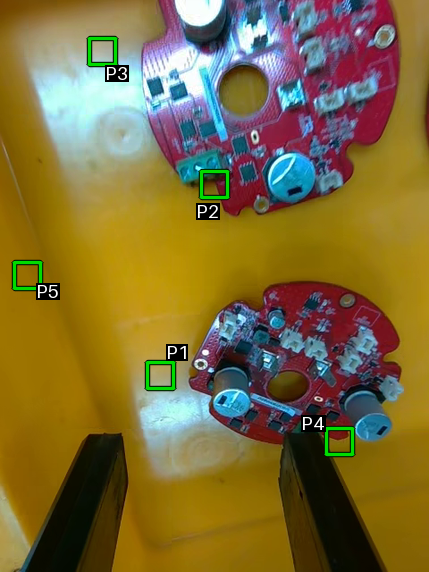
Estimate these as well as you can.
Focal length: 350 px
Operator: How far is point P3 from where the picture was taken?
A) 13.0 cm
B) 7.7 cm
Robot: A
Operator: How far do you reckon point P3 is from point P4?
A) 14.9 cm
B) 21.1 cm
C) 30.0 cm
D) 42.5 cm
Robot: B
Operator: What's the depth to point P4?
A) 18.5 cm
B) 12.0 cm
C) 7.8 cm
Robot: A
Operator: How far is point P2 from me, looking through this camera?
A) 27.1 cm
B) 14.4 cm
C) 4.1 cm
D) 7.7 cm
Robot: B
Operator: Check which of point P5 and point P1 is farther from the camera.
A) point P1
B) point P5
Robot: A
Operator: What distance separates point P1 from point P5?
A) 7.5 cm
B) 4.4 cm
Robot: A
